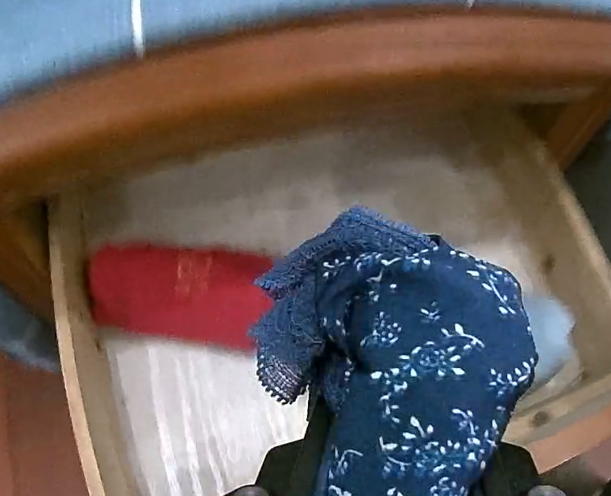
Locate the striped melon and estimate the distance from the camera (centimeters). Not in view
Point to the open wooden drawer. x=68, y=343
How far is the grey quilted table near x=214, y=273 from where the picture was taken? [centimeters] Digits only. Not found
